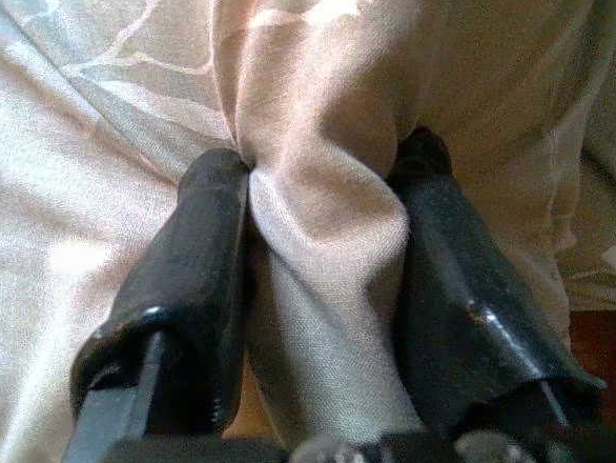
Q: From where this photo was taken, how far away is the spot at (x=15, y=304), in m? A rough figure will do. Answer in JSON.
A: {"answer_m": 0.09}
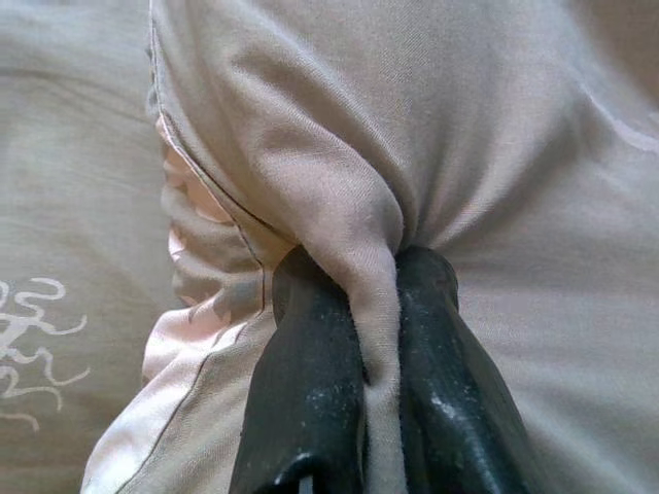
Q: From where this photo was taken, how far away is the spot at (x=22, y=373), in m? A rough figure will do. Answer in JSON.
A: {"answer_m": 0.14}
